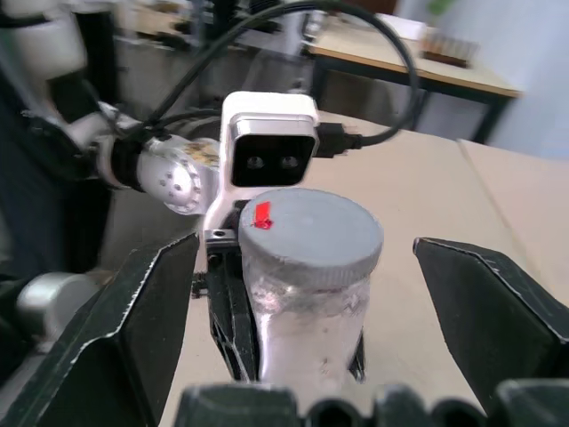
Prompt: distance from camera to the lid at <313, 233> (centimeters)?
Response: 10.9cm

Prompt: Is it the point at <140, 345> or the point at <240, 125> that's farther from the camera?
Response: the point at <240, 125>

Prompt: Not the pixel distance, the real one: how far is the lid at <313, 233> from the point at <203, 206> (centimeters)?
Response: 19.1cm

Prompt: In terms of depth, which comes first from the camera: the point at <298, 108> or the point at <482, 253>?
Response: the point at <482, 253>

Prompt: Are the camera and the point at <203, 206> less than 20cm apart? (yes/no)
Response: no

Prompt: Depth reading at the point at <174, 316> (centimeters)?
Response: 7.8cm

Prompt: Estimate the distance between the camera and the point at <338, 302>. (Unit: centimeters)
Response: 10.8cm

